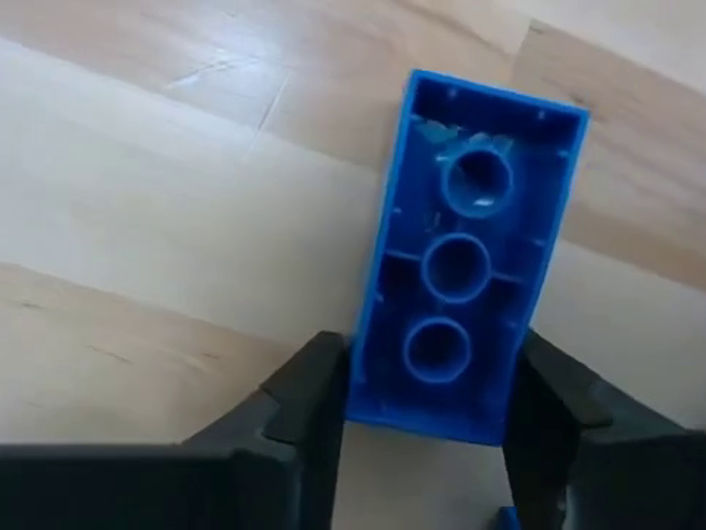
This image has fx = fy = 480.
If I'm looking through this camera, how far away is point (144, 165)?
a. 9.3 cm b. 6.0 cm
a
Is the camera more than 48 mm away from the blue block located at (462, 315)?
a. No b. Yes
b
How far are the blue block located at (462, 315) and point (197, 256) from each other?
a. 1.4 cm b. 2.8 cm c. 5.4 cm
c
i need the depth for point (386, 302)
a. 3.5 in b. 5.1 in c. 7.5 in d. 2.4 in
a
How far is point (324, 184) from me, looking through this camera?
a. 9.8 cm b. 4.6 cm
a
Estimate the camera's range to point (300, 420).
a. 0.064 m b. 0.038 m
a
